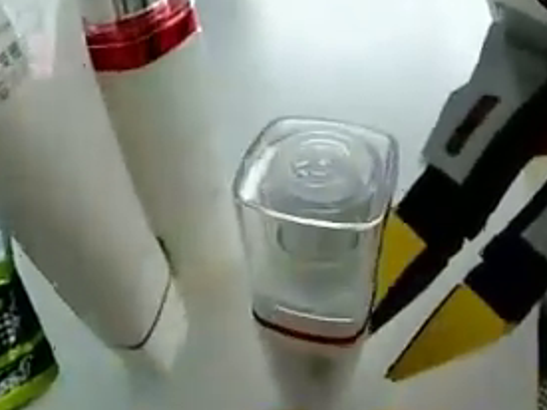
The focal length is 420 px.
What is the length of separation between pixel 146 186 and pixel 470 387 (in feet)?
0.509

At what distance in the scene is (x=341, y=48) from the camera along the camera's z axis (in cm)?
38.2

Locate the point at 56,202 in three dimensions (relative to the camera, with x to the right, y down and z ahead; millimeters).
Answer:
(-55, -1, 96)

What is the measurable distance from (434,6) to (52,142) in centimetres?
53.2

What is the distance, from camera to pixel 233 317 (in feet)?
0.624

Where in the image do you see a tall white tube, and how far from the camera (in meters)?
(30, 102), 0.083 meters

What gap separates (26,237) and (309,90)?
265mm

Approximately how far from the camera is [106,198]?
116 millimetres

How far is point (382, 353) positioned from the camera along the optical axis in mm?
171

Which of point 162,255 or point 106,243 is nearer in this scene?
point 106,243

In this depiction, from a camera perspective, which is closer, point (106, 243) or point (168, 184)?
point (106, 243)

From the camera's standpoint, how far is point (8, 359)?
17.4 cm

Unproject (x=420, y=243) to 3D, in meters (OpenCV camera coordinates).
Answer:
(0.051, 0.013, 0.139)

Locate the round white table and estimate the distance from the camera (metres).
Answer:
(331, 24), 0.430 metres

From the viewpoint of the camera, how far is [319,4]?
48.0 cm

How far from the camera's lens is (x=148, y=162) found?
5.48 inches

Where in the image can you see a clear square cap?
[313,223]

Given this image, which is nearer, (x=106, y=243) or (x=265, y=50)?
(x=106, y=243)

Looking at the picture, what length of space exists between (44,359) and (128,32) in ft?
0.509

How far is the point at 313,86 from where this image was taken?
331 mm
